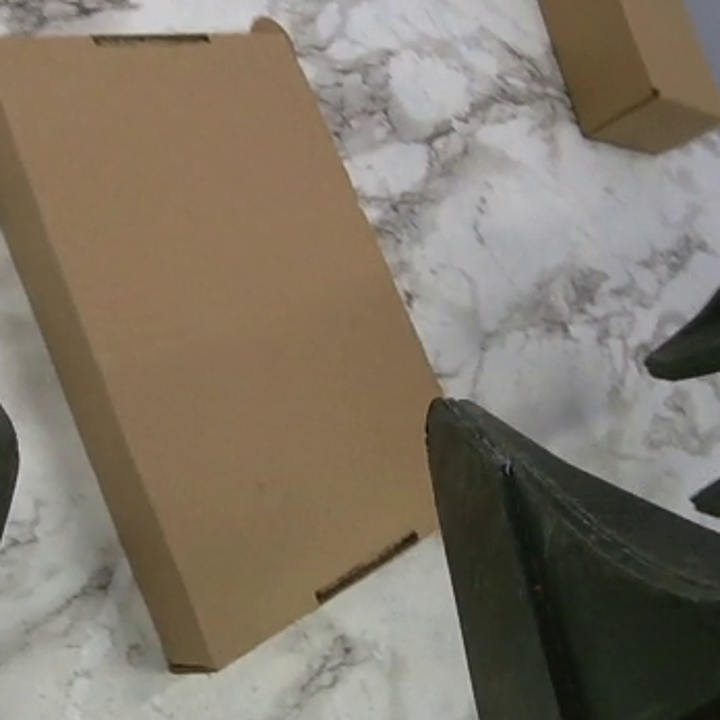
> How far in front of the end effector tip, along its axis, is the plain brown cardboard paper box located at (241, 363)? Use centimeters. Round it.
8 centimeters
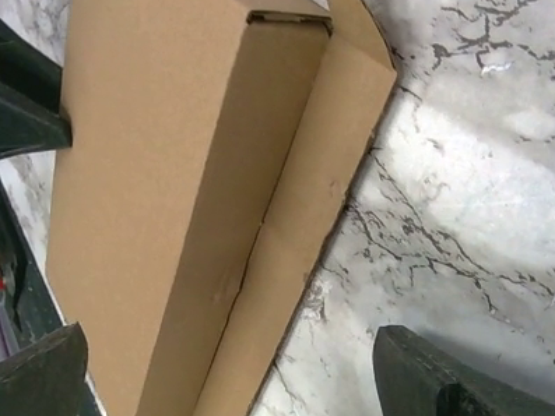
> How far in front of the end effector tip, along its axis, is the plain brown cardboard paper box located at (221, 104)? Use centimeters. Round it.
5 centimeters
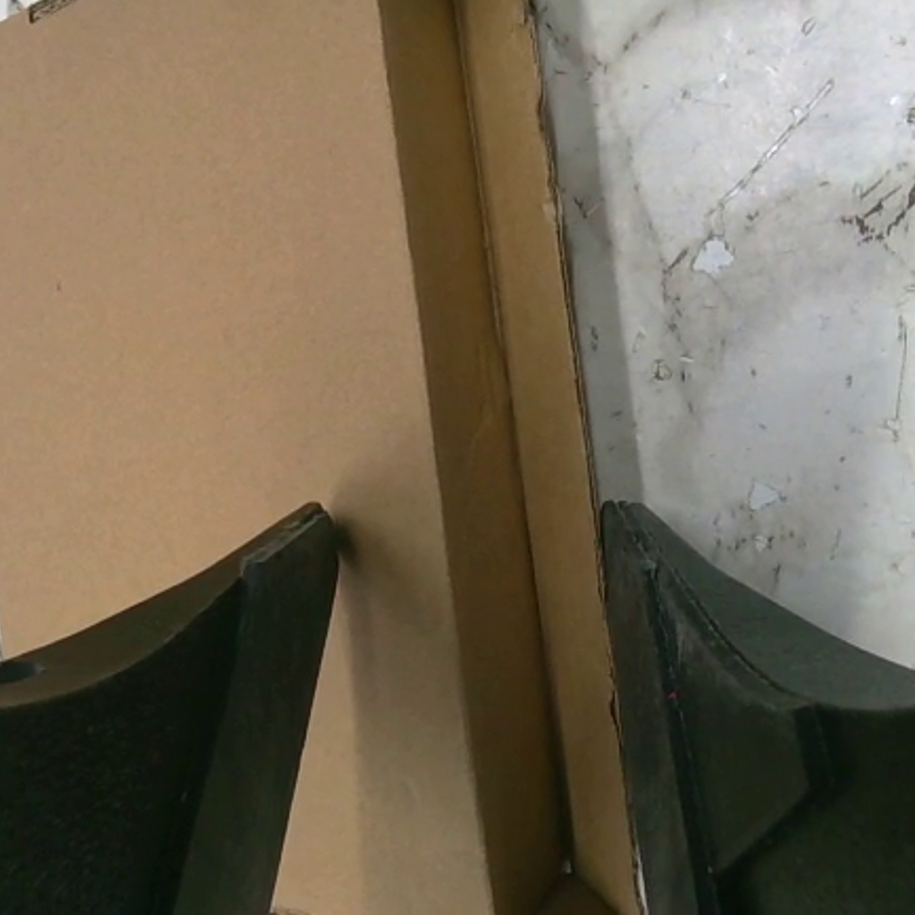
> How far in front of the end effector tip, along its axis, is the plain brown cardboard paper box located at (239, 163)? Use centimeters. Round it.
6 centimeters
